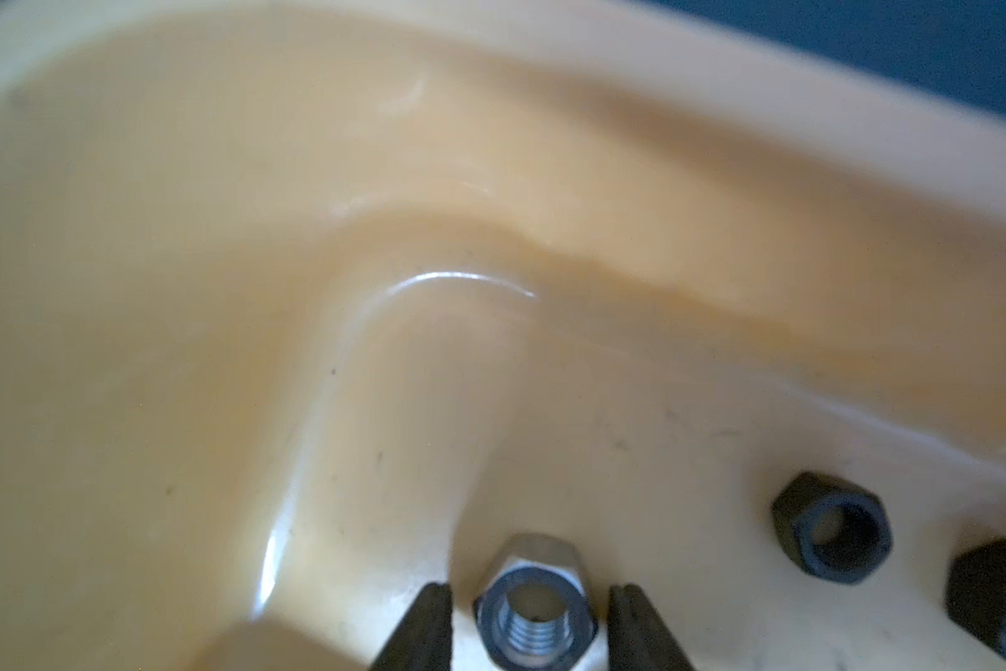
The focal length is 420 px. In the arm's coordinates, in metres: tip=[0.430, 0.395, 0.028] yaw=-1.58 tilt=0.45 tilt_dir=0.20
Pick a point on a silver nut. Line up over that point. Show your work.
Silver nut: pixel (536, 622)
Spot straight below the gripper: (518, 608)
Gap right in the picture: about 0.004 m
Gap up in the picture: about -0.005 m
Picture right, in the arm's axes = (cos(yaw), sin(yaw)) = (cos(-1.58), sin(-1.58)) = (-0.009, -1.000)
Picture up, in the arm's axes = (-sin(yaw), cos(yaw)) = (1.000, -0.009)
Move = gap right * picture right + gap up * picture up = 0.004 * (-0.009, -1.000) + (-0.005) * (1.000, -0.009) = (-0.005, -0.004) m
Goal = tip + move = (0.430, 0.395) + (-0.005, -0.004) = (0.425, 0.391) m
Distance to move = sqrt((-0.005)^2 + (-0.004)^2) = 0.006 m
Lined up before moving (within 0.02 m)? 0.006 < 0.02, so yes
